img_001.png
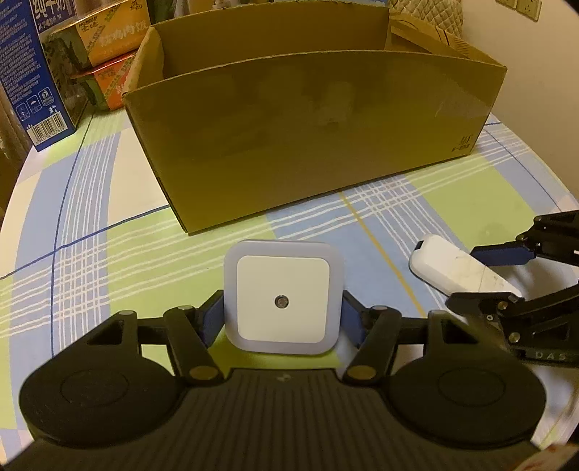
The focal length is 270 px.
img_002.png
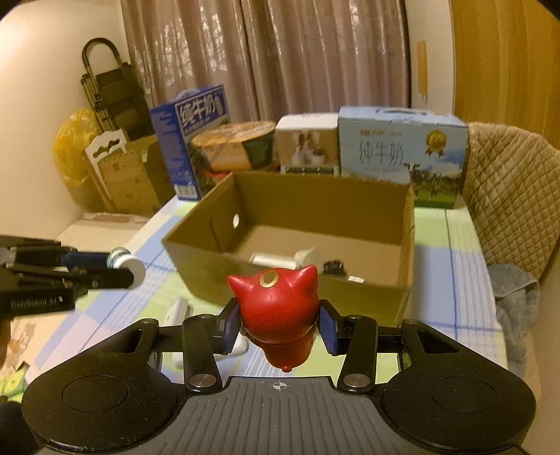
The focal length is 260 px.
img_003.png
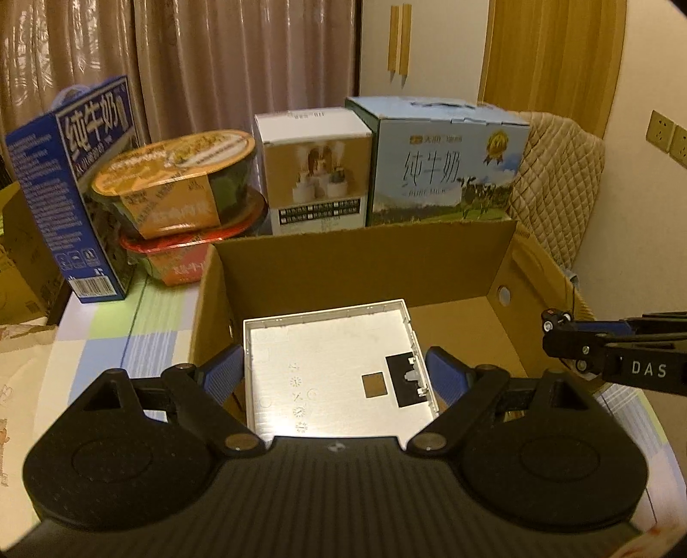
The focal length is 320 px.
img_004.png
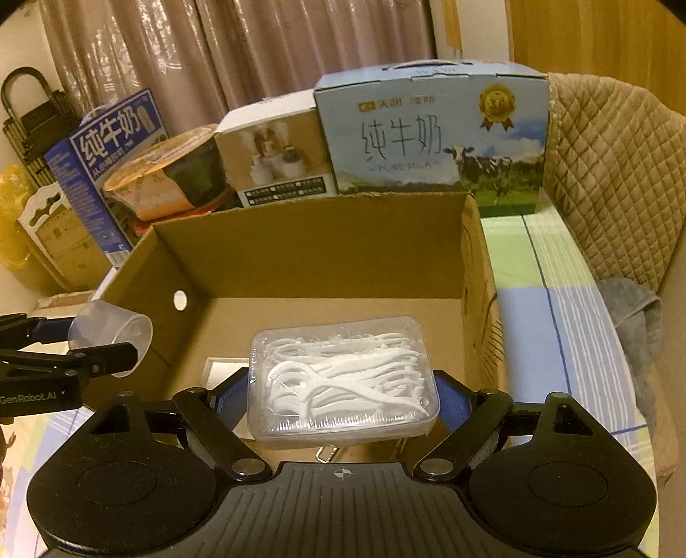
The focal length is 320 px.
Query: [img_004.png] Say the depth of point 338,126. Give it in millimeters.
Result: 316 mm
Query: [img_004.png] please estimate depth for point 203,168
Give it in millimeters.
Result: 362 mm
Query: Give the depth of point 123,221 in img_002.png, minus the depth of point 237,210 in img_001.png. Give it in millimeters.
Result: 1042 mm
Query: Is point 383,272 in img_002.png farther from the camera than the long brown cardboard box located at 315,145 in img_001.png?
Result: Yes
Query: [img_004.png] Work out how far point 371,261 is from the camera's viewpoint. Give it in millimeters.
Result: 301 mm
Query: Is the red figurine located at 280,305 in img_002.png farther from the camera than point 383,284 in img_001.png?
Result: No
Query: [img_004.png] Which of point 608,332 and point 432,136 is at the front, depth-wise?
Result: Point 608,332
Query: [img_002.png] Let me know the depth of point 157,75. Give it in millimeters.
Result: 1472 mm
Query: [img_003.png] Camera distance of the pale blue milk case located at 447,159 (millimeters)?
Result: 398 mm
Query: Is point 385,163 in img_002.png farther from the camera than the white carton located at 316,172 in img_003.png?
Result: Yes
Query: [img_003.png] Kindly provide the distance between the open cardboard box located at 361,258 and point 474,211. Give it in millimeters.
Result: 278 mm
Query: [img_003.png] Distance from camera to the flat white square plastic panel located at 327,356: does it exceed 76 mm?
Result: Yes
